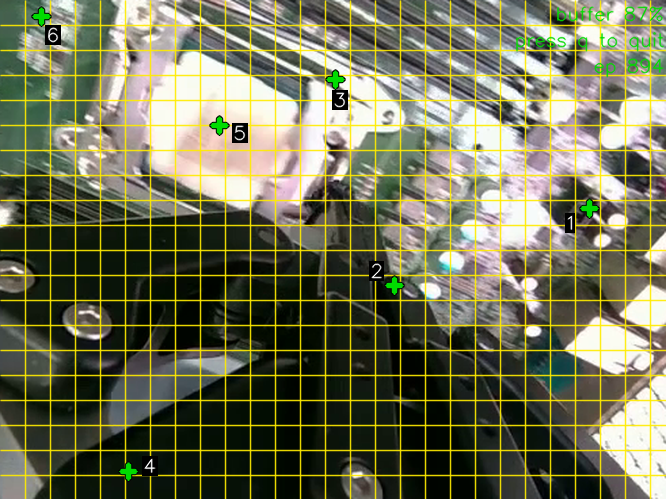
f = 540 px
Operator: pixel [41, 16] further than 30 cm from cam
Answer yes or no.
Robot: no
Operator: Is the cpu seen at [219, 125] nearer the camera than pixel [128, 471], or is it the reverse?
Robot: pixel [128, 471]
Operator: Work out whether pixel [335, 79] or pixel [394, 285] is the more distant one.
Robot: pixel [335, 79]
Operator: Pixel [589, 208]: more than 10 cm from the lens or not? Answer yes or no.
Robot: yes
